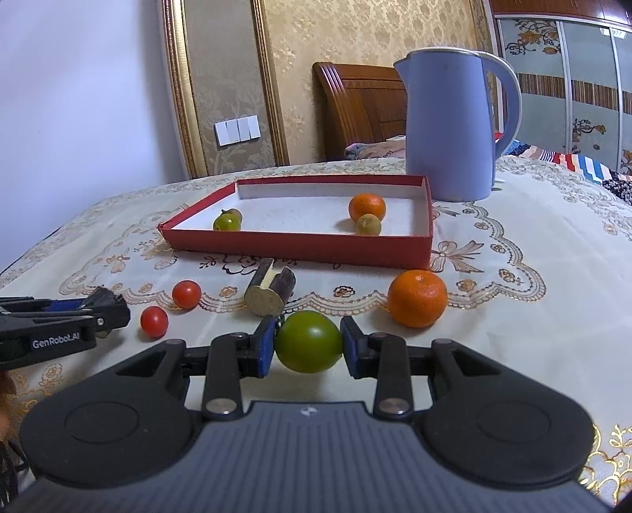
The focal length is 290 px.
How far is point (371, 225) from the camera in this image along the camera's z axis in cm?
30.5

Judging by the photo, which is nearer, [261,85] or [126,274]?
[126,274]

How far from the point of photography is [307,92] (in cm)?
120.5

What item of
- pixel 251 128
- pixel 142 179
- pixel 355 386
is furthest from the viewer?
pixel 251 128

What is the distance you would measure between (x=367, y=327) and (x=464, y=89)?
36.2cm

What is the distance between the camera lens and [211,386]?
0.064m

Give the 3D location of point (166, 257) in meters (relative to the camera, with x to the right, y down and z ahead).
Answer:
(-0.185, 0.010, 0.353)

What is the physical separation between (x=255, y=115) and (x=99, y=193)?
2.222 ft

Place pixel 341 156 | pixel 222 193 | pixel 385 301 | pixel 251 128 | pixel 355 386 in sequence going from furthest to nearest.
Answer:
pixel 341 156
pixel 251 128
pixel 222 193
pixel 385 301
pixel 355 386

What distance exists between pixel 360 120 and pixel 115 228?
45.15 inches

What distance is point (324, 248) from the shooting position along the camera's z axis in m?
0.280

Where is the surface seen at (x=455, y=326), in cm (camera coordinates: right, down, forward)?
(10.7, 5.5, 19.0)

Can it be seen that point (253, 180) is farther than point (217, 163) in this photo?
No

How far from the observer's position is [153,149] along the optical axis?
38.03 inches

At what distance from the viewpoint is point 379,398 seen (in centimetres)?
6.0

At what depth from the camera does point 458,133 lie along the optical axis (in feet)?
1.188

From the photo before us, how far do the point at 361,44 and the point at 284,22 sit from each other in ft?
1.569

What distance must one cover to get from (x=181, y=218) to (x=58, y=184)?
0.830 metres

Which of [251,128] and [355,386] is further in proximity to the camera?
[251,128]

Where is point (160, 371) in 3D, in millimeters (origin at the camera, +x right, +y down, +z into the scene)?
(-39, 33, 67)

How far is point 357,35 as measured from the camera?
1.250 m

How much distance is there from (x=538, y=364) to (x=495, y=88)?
323.9 cm

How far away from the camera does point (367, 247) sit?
0.263 metres
